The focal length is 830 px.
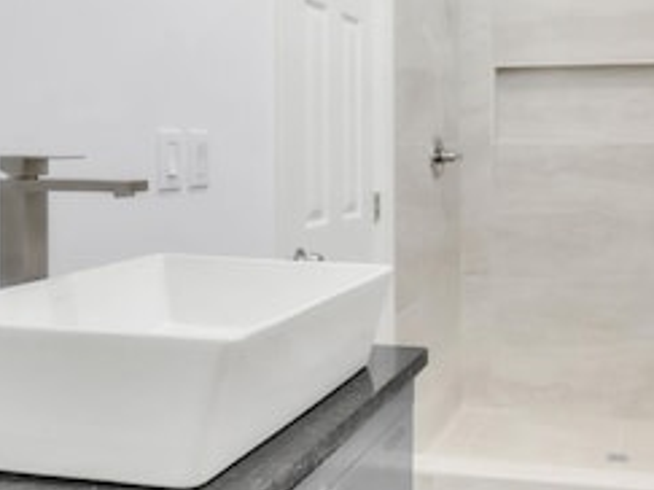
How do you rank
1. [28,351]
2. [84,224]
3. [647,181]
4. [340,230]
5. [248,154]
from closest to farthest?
[28,351]
[84,224]
[248,154]
[340,230]
[647,181]

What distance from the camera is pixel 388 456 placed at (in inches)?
47.1

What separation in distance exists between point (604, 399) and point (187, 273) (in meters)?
2.40

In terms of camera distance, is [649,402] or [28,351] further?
[649,402]

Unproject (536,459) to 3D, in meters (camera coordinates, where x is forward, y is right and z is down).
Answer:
(2.83, 0.72, 0.73)

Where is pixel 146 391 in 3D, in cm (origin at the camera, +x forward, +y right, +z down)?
(82, -15, 13)

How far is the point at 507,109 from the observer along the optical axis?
11.0 ft

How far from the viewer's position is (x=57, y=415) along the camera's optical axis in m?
0.87

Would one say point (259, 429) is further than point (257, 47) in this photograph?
No

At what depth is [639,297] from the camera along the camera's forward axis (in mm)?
3180

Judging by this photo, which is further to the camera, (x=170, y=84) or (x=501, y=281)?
(x=501, y=281)

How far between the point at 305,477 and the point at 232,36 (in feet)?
3.73

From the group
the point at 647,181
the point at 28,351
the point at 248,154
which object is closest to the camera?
the point at 28,351

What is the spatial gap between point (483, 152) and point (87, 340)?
269 centimetres

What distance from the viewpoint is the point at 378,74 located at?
254 cm

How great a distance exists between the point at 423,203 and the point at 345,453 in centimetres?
197

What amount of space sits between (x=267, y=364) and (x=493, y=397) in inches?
108

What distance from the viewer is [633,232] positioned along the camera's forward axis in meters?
3.16

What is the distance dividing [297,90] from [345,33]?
0.35m

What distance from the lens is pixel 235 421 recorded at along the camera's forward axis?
2.82ft

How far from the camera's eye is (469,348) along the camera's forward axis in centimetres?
346

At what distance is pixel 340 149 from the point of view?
2.32 metres

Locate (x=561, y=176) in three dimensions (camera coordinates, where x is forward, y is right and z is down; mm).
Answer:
(3254, 954, -277)
